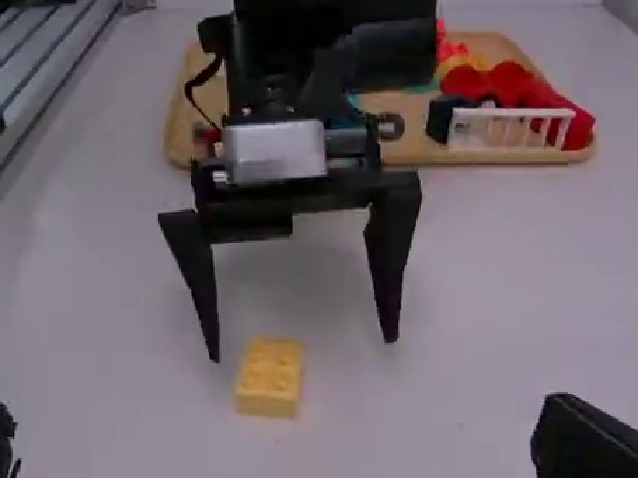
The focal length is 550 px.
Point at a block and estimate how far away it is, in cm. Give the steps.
Location: (268, 381)
Endpoints: (266, 415), (271, 340)
Size in pixels = sqrt((271 - 266)^2 + (415 - 340)^2) = 75 px
Real size ≈ 4.0 cm
Distance = focal length * real size / size in pixels = 550 * 4.0 / 75 = 29.3 cm
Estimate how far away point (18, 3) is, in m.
0.687
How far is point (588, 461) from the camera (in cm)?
7.9
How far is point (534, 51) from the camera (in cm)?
64.4
